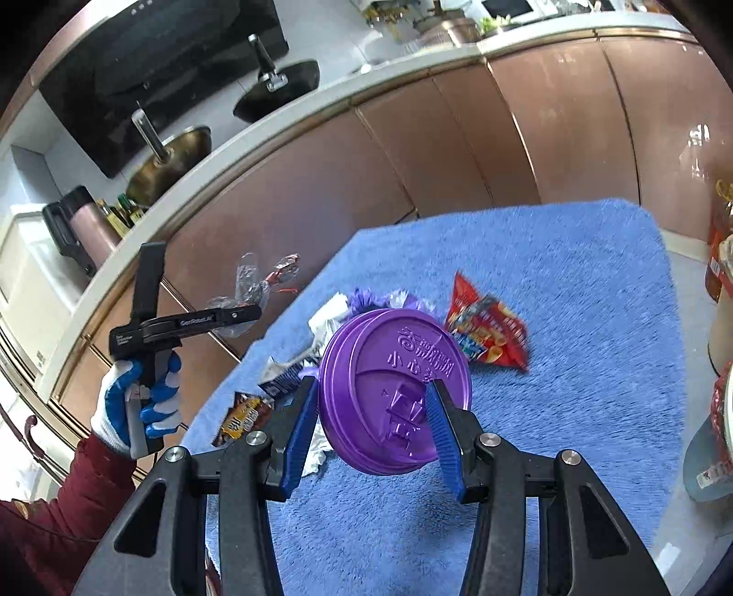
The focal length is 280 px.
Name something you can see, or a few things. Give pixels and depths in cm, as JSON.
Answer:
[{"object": "purple lid", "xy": [393, 390], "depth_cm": 12.5}, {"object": "red snack bag", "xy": [485, 330], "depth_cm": 20.7}, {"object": "small brown packet", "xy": [242, 415], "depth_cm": 28.7}]

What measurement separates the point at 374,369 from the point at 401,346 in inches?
0.75

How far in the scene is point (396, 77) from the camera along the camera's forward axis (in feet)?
1.782

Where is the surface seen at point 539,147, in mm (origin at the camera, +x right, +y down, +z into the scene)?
(613, -600, 771)

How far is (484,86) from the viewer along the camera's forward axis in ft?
2.201

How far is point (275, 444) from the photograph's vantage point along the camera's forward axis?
74 millimetres

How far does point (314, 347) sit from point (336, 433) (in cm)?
21.9

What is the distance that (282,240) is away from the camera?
57.1 cm

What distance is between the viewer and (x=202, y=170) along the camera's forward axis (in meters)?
0.432

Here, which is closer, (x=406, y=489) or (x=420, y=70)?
(x=406, y=489)

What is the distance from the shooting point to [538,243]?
288mm

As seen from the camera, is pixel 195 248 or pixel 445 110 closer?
pixel 195 248

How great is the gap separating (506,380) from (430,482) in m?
0.098

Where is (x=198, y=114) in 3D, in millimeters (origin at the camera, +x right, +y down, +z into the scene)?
(-688, -777, 749)

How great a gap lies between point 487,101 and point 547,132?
239 mm

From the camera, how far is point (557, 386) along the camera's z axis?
0.172m

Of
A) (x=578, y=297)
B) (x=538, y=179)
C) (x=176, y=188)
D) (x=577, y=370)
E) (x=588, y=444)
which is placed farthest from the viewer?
(x=538, y=179)

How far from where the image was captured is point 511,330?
19.6cm
